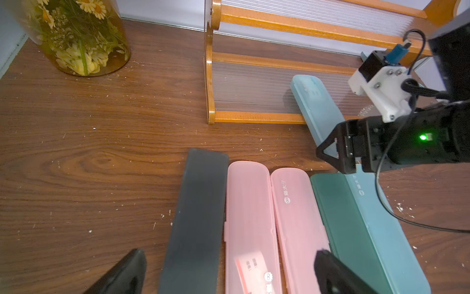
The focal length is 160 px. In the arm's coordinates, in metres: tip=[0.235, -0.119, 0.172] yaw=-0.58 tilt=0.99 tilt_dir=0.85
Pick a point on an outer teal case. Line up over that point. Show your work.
Outer teal case: pixel (407, 281)
Spot straight below the gripper: (212, 254)
Error right in the picture ≈ 0.303 m
Error up in the picture ≈ -0.033 m
Picture right, in the arm's axes = (cos(yaw), sin(yaw)) = (cos(-0.58), sin(-0.58)) = (0.836, -0.548)
Picture up, in the arm's axes = (-sin(yaw), cos(yaw)) = (0.548, 0.836)
Move = error right × picture right + error up × picture up = 0.303 × (0.836, -0.548) + (-0.033) × (0.548, 0.836) = (0.235, -0.194) m
Goal = tip + move = (0.235, -0.119) + (0.235, -0.194) = (0.470, -0.313) m
Distance to move = √(0.235² + (-0.194)²) = 0.305 m
Lined up before the move (within 0.02 m)? 0.305 ≥ 0.02, so no
